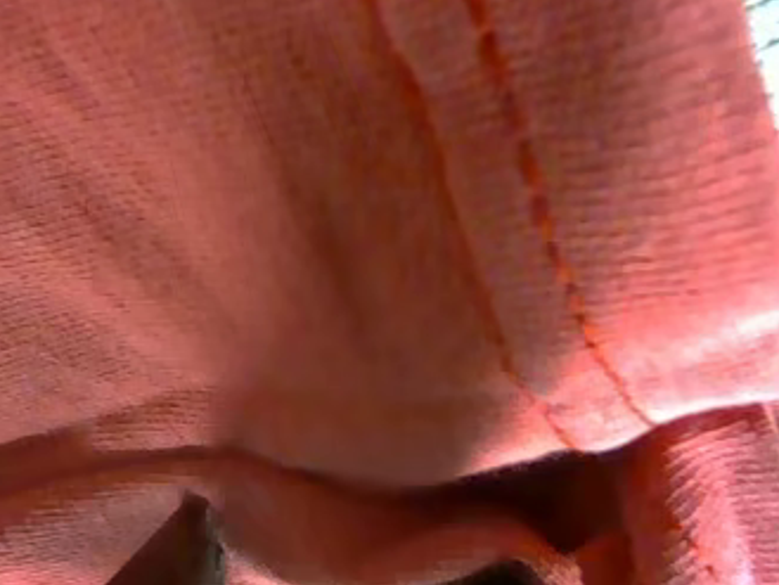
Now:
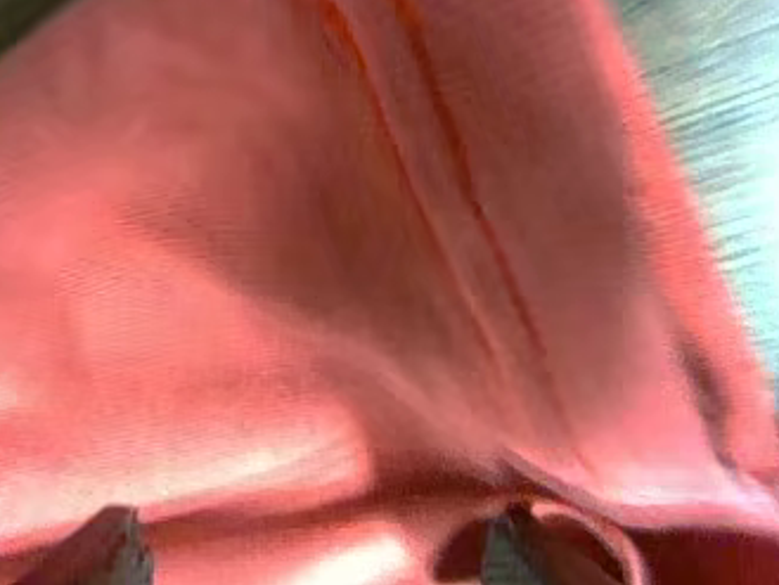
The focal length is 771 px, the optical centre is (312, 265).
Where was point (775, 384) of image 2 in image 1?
out of view
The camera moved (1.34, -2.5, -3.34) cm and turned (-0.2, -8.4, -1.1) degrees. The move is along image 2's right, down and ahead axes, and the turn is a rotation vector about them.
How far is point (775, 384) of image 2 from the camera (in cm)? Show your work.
In image 1: out of view, so can't triangulate
Estimated depth ≈ 9.8 cm
